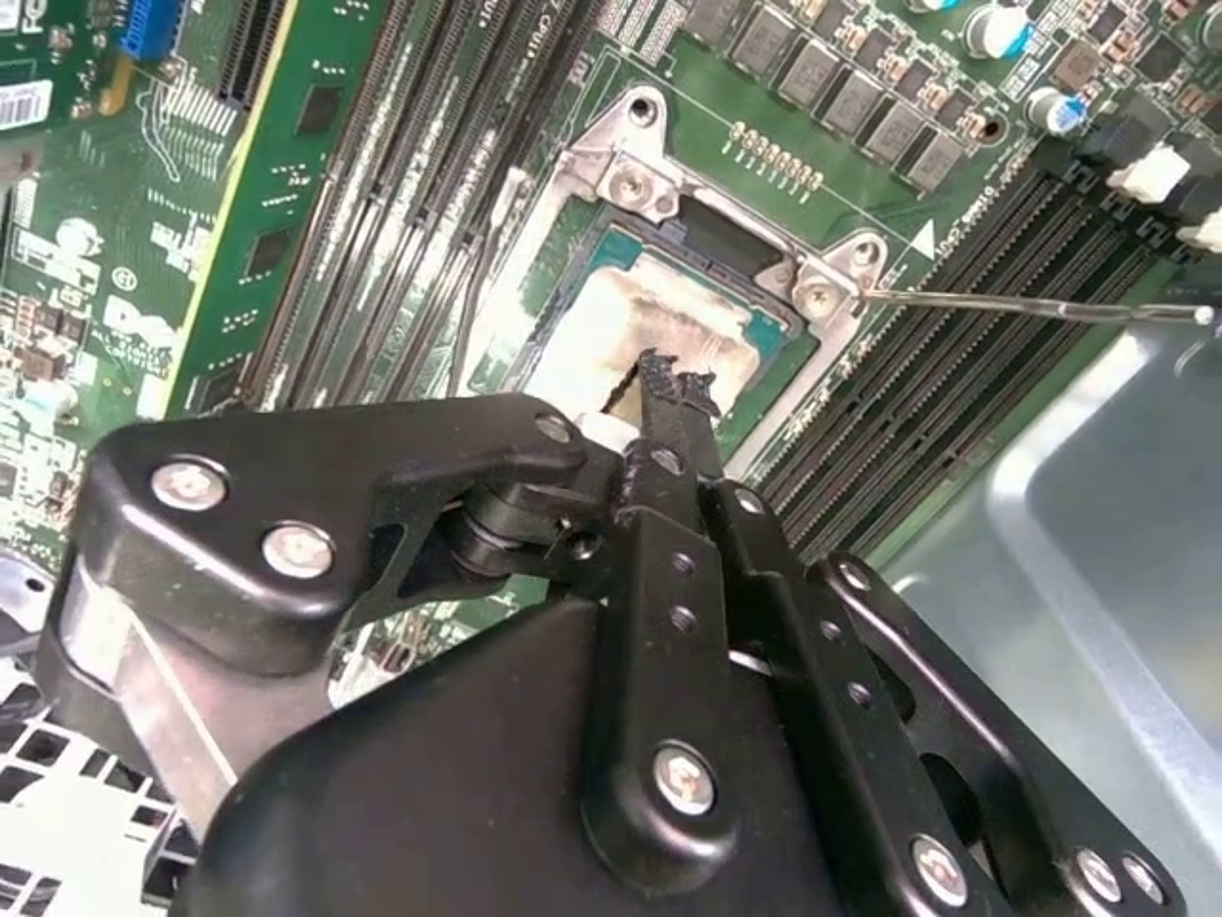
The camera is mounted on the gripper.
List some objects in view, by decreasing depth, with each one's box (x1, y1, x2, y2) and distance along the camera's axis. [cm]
1. white perforated panel: [0, 659, 195, 917], 22.7 cm
2. black memory slot: [764, 166, 1157, 562], 18.0 cm
3. silver metal panel: [886, 329, 1222, 913], 15.9 cm
4. silver capacitor: [1025, 88, 1088, 136], 14.0 cm
5. black memory slot: [218, 0, 286, 111], 13.3 cm
6. silver capacitor: [962, 4, 1035, 59], 13.2 cm

